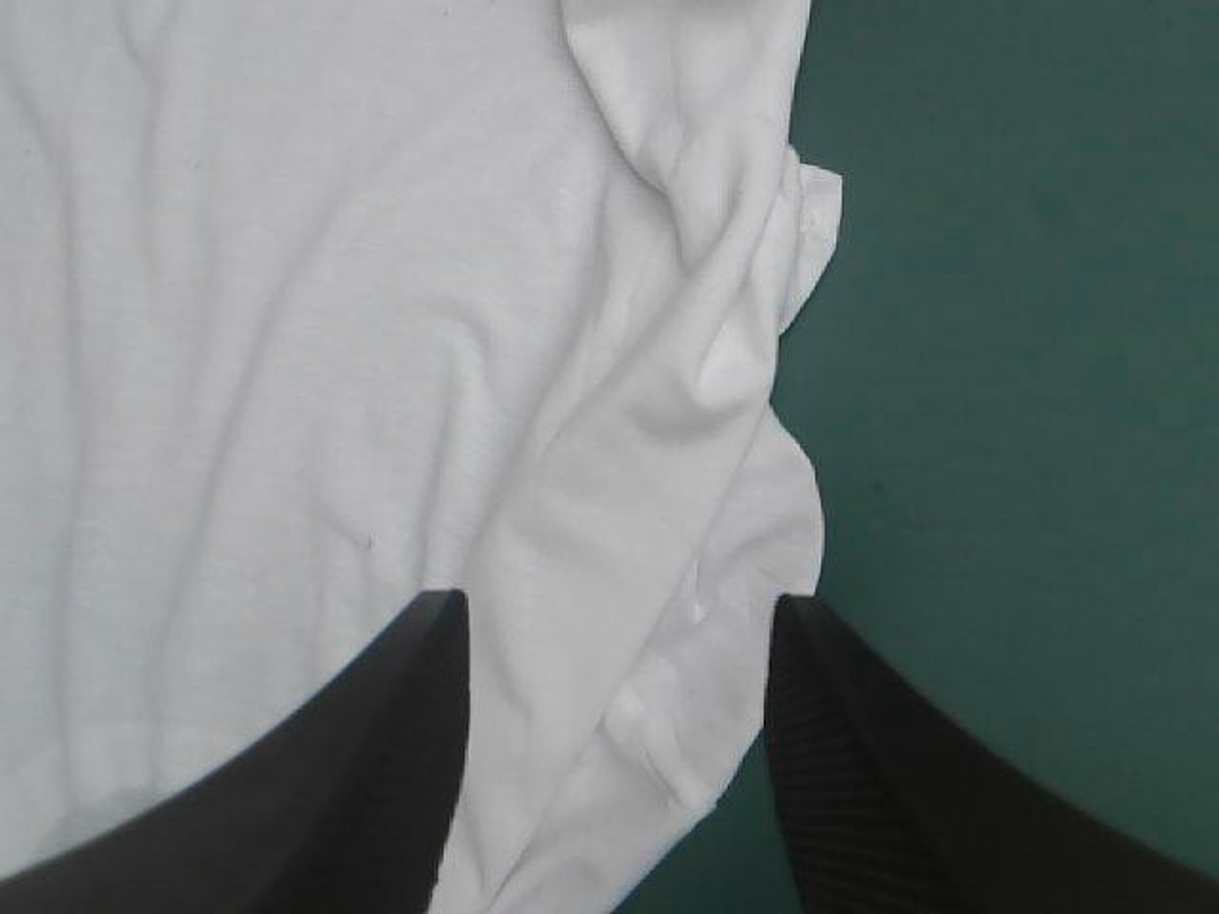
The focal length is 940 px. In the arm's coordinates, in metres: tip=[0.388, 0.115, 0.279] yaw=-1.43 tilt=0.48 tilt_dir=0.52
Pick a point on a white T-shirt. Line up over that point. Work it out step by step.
White T-shirt: at (395, 299)
Where the gripper would land: (717, 555)
Offset right in the picture: about -0.115 m
Offset up in the picture: about 0.087 m
Picture right, in the arm's axes = (cos(yaw), sin(yaw)) = (cos(-1.43), sin(-1.43)) = (0.140, -0.990)
Picture up, in the arm's axes = (-sin(yaw), cos(yaw)) = (0.990, 0.140)
Move = offset right * picture right + offset up * picture up = -0.115 * (0.140, -0.990) + 0.087 * (0.990, 0.140) = (0.070, 0.126) m
New position = tip + move = (0.388, 0.115) + (0.070, 0.126) = (0.458, 0.241) m
Length of the move = sqrt(0.070^2 + 0.126^2) = 0.144 m
Lined up already (within 0.02 m)? 0.144 >= 0.02, so no
